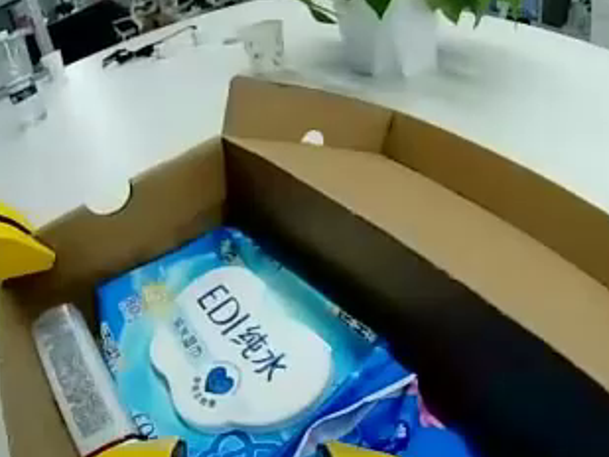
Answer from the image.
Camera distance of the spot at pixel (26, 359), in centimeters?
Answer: 14.9 cm
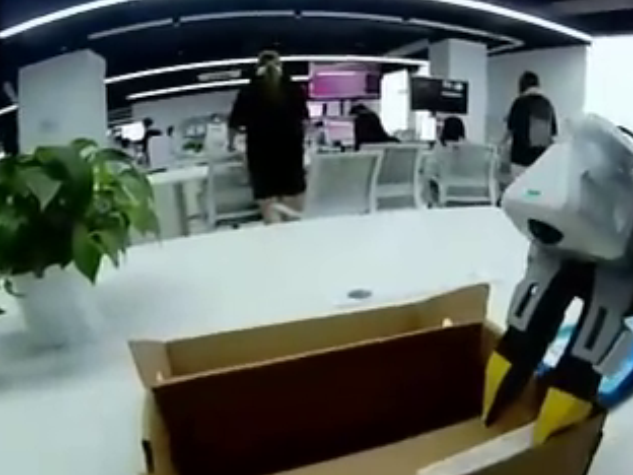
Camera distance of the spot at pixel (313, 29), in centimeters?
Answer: 606.2 cm
